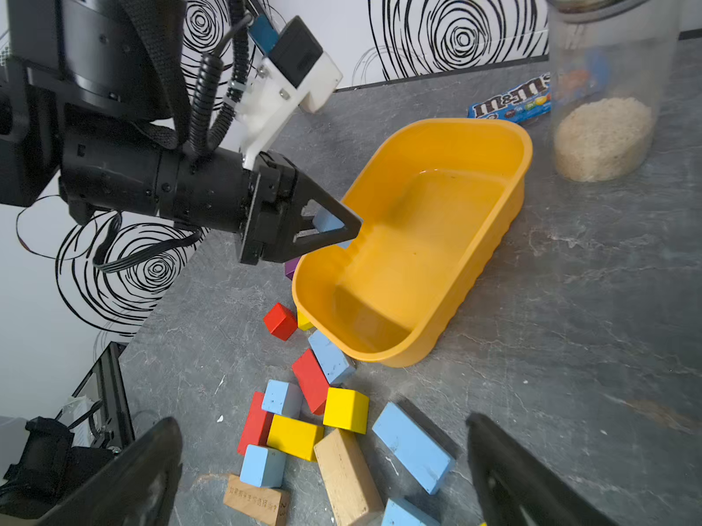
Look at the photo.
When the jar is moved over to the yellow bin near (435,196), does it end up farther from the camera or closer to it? farther
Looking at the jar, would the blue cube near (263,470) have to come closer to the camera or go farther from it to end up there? closer
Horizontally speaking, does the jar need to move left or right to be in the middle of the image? left
